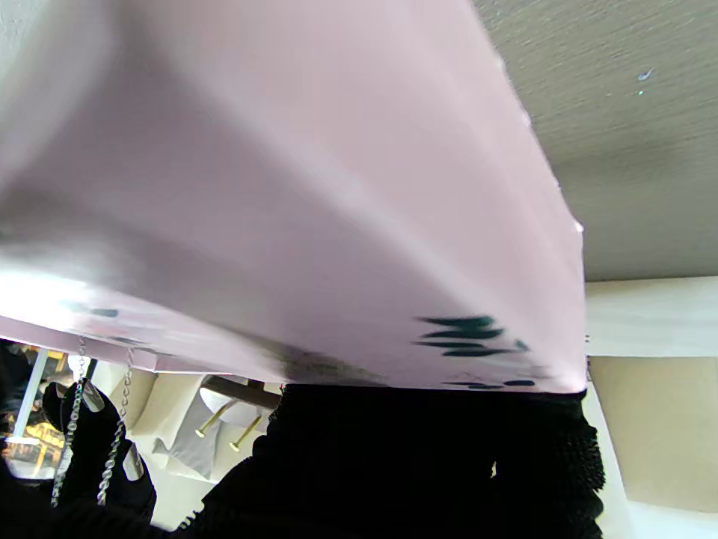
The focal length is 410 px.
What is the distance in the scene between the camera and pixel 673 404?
327 millimetres

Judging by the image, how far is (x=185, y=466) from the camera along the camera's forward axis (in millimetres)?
585

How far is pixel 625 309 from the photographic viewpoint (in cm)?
37.1

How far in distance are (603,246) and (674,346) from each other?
0.10m

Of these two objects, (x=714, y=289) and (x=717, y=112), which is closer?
(x=717, y=112)

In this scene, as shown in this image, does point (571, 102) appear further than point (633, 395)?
No

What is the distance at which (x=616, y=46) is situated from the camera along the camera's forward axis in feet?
0.52

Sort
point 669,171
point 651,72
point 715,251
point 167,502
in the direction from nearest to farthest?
point 651,72, point 669,171, point 715,251, point 167,502

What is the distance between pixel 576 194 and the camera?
26.4cm

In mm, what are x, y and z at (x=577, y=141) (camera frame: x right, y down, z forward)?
(108, -63, 214)

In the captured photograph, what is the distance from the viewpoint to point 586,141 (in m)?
0.21

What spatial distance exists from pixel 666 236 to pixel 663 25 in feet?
0.64

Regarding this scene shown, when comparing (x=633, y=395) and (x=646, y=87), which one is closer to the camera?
(x=646, y=87)

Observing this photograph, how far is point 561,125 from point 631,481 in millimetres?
285

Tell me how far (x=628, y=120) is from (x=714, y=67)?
36 mm

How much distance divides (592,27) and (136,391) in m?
0.83

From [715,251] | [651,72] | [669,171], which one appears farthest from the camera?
[715,251]

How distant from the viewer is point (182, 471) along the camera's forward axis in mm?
586

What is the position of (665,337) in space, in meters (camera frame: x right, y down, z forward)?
(0.247, 0.056, 0.347)

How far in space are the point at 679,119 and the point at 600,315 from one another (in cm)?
23.3

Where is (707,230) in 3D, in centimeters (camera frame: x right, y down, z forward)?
(22.3, -2.5, 27.9)

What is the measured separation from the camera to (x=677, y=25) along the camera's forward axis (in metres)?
0.15

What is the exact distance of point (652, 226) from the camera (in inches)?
11.30
